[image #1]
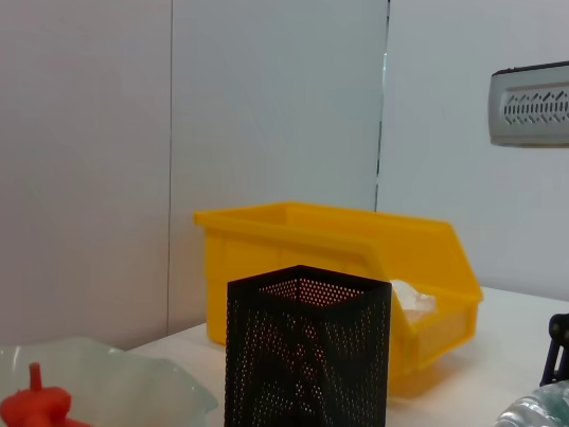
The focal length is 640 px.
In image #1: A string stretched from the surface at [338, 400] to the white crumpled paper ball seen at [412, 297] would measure 19.7 centimeters.
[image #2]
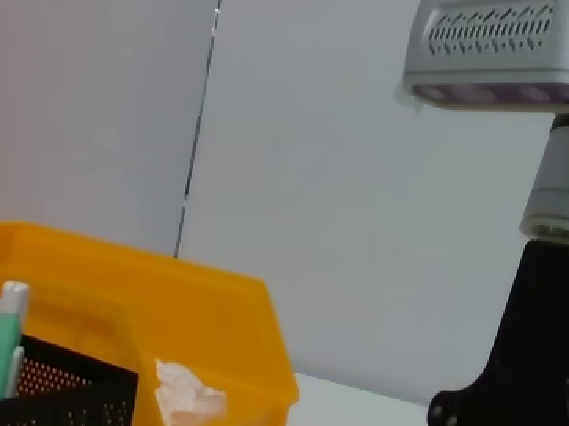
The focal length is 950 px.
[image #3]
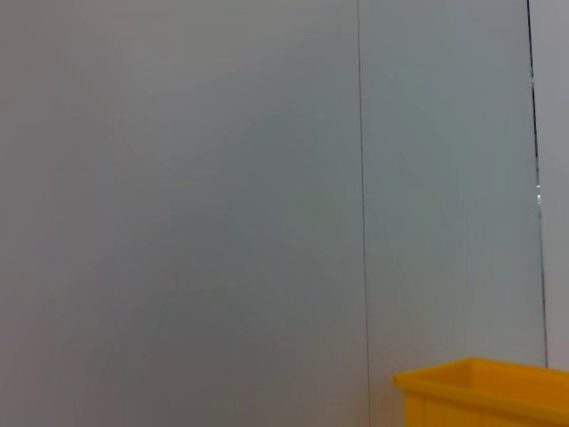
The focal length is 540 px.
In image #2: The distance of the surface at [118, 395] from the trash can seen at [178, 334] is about 21.9 centimeters.
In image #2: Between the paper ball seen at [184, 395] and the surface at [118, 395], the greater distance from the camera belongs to the paper ball seen at [184, 395].
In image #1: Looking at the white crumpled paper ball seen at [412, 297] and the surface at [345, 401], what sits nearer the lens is the surface at [345, 401].
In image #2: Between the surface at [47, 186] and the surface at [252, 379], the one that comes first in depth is the surface at [252, 379].
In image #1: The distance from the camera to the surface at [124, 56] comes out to 53.9 centimeters.
